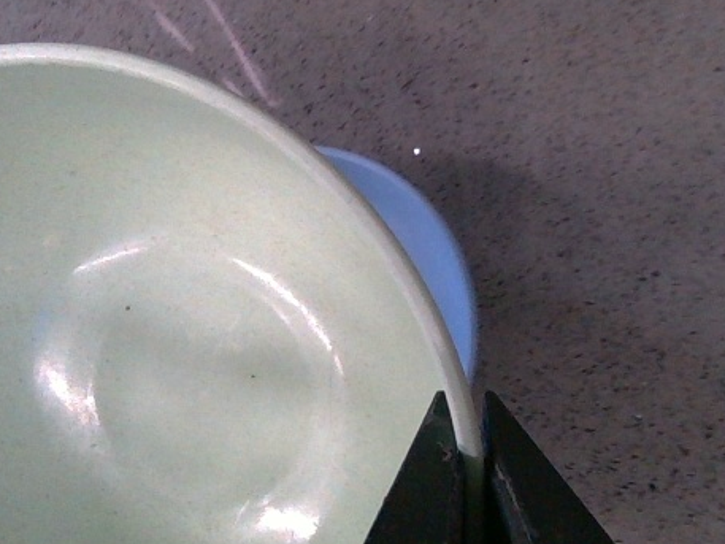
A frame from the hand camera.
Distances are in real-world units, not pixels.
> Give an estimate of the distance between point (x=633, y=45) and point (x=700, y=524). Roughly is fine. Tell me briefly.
Close to 19 centimetres.
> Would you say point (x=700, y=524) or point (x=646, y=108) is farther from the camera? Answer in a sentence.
That would be point (x=646, y=108).
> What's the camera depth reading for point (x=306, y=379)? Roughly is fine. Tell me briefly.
14 centimetres from the camera.
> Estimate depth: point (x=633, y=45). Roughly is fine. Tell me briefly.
26 centimetres or so.
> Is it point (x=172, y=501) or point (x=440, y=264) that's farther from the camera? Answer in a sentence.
Point (x=440, y=264) is further.
